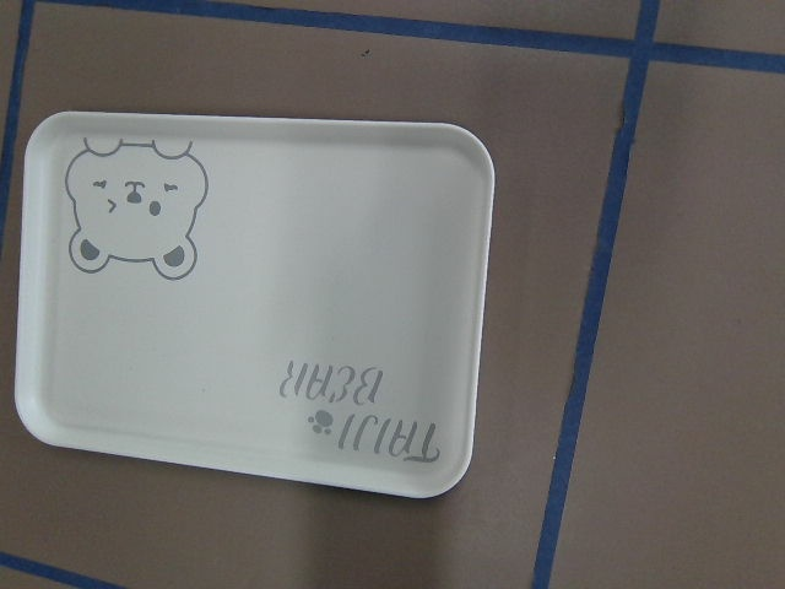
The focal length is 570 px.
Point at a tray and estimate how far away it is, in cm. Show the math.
Location: (252, 293)
Opposite edges: (20, 291), (480, 312)
Span in pixels = √((480 − 20)² + (312 − 291)²) = 460 px
Physical span ≈ 30.7 cm
Distance = focal length × physical span ÷ span in pixels = 570 × 30.7 ÷ 460 = 38.0 cm
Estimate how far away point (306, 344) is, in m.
0.359
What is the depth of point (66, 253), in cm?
38.3
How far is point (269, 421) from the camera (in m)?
0.365
